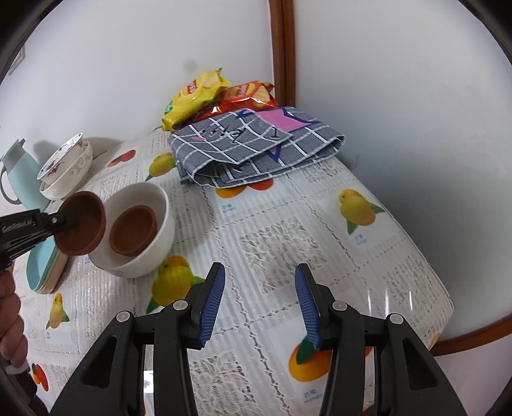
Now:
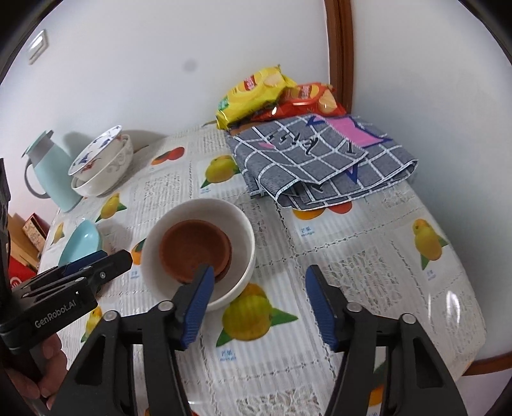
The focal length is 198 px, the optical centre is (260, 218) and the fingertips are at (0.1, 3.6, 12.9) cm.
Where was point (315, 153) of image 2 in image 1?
[240, 141]
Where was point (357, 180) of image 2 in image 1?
[278, 159]
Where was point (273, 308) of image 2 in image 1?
[195, 276]
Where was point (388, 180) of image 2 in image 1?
[311, 156]
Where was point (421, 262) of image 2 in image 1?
[347, 228]
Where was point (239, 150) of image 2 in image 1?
[173, 145]
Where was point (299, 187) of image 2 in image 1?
[220, 169]
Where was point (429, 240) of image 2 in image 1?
[358, 207]
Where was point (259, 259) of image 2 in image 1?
[185, 234]
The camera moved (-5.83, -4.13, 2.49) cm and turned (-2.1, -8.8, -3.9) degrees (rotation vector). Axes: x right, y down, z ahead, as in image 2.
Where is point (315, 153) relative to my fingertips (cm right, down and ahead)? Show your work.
Same point in image 1: (240, 141)
Lens distortion: too large to triangulate
Depth by eye: about 27.9 cm
Right of the camera: about 8.3 cm
Down from the camera: about -9.8 cm
From the fingertips = (right, down, depth) - fingertips = (8.3, -9.8, 27.9) - (0.1, 3.6, 12.9) = (8.2, -13.4, 15.0) cm
Between the fingers? no
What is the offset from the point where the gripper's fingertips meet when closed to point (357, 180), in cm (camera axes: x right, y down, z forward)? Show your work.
Same point in image 1: (278, 159)
Lens distortion: too large to triangulate
Depth by eye: about 24.8 cm
Right of the camera: about 13.6 cm
Down from the camera: about -5.2 cm
From the fingertips = (right, down, depth) - fingertips = (13.6, -5.2, 24.8) - (0.1, 3.6, 12.9) = (13.5, -8.8, 11.9) cm
Between the fingers? no
